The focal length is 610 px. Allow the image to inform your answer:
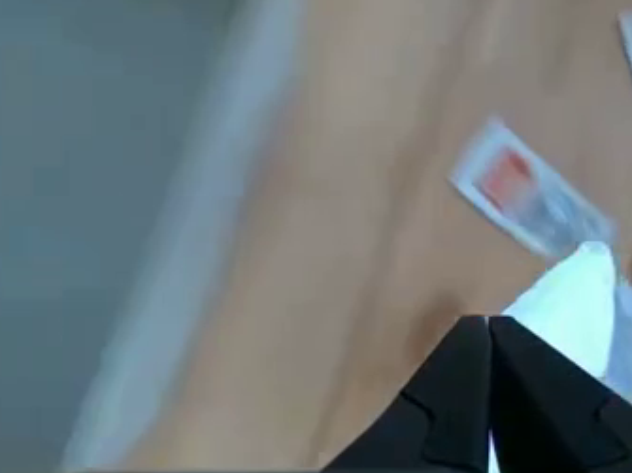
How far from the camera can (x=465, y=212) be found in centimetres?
22.9

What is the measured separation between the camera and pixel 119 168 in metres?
0.238

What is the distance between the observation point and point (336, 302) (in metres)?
0.229

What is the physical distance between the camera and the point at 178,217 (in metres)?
0.234

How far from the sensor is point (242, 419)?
0.226 m

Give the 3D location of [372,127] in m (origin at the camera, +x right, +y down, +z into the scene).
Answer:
(0.022, -0.042, 0.236)

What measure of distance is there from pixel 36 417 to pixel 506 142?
0.195 meters

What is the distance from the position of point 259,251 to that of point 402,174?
0.199ft

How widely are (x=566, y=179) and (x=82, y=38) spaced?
19.1cm

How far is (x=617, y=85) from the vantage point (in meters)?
0.230

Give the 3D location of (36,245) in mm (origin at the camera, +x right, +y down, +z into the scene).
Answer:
(-96, 3, 237)

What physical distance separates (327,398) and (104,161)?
0.118 m

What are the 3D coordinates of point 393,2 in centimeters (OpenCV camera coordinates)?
(3.1, -9.4, 24.2)

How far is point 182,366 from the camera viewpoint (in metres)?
0.229

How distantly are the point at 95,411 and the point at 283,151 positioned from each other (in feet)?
0.368

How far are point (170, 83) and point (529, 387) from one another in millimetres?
200

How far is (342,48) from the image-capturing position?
24.1cm

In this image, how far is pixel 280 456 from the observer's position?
0.223 metres
